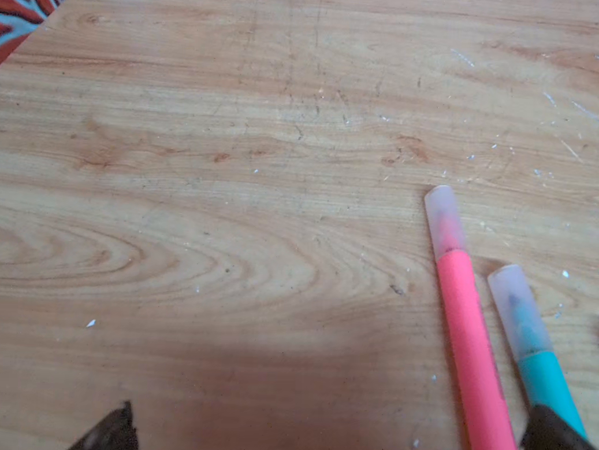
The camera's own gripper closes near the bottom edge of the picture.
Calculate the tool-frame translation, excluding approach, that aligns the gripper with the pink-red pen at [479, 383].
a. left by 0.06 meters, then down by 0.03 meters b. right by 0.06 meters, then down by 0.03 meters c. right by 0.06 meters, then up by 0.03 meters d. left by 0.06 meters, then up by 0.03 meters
b
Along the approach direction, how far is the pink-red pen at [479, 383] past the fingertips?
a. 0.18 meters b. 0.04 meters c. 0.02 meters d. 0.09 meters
b
